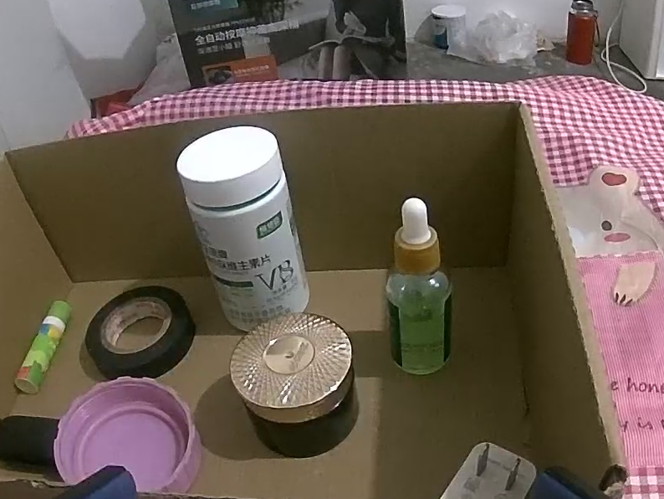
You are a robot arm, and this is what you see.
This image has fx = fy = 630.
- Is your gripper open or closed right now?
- My gripper looks open, with its two tips apart at the bottom of the view.
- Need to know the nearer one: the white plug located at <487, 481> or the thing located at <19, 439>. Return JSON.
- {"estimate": "white plug"}
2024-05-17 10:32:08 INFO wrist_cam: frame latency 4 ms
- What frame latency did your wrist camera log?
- The logged frame latency was 4 ms.
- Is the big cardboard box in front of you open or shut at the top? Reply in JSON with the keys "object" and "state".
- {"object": "cardboard box", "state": "open"}
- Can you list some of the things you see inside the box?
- White tub, dropper bottle, black tape, gold-lidded jar, purple lid, green tube
